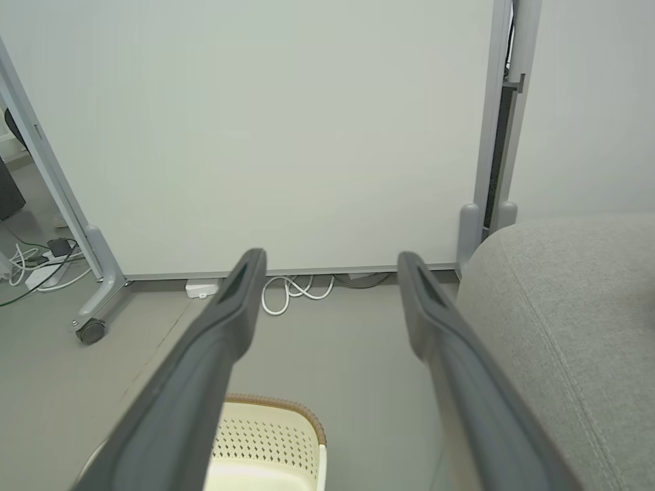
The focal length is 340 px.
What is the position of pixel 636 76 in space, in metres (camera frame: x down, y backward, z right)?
(-0.309, -0.564, 0.564)

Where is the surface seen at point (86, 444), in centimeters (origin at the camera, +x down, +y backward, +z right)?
(37.4, -61.2, -45.2)

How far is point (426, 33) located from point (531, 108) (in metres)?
0.248

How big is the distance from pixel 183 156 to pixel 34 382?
62.6 cm

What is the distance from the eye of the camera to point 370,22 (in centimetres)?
57.2

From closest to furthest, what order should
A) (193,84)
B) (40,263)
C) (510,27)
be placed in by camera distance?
(510,27), (193,84), (40,263)

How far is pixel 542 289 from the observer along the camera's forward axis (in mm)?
340

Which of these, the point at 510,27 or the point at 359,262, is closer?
the point at 510,27

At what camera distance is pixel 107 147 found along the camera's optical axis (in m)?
0.749

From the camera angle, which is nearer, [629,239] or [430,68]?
[629,239]

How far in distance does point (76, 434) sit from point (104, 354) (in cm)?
20.6

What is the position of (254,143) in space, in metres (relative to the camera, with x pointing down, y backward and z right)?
(-0.218, -0.711, -0.156)

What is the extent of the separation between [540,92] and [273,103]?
510 millimetres

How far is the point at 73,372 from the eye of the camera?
77.0cm

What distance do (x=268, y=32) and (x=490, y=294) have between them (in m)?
0.578

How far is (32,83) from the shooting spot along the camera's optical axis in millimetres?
687

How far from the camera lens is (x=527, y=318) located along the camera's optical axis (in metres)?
0.327

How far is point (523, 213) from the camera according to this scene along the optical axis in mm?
739

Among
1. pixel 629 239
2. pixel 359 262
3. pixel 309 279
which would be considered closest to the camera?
pixel 629 239

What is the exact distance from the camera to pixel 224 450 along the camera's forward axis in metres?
0.528

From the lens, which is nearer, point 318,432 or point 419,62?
point 318,432

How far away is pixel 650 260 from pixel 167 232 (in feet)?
3.019

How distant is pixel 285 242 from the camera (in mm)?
842
